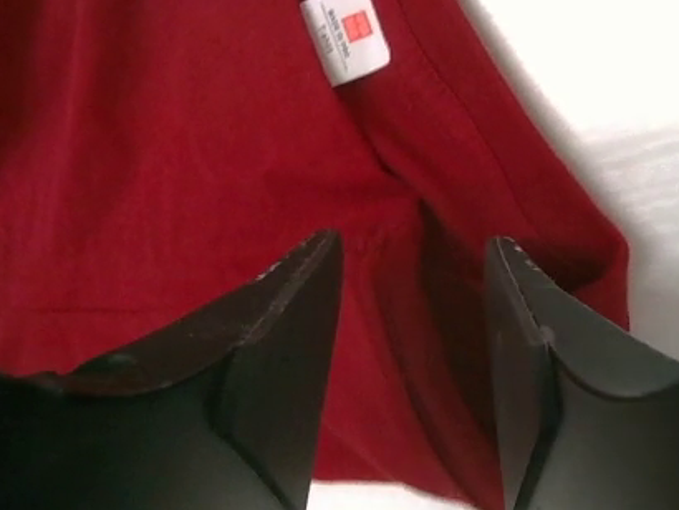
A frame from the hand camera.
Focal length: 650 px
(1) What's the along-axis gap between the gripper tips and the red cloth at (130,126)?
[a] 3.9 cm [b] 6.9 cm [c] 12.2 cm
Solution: [b] 6.9 cm
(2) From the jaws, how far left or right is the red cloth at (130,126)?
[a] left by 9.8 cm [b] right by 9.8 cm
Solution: [a] left by 9.8 cm
